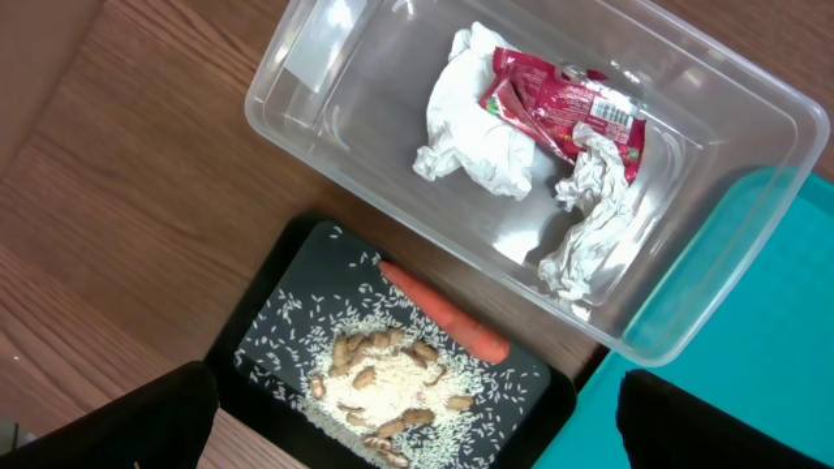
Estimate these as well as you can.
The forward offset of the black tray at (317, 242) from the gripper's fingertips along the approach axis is 26.1cm.
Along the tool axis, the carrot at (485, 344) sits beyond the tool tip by 20.0cm.
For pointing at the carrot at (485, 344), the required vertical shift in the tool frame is down.
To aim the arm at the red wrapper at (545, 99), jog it 9.3cm to the right and 2.6cm up.
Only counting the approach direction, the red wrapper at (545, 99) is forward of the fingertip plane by 25.1cm.
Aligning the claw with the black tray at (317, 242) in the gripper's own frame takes 8.9cm to the left and 9.7cm down.
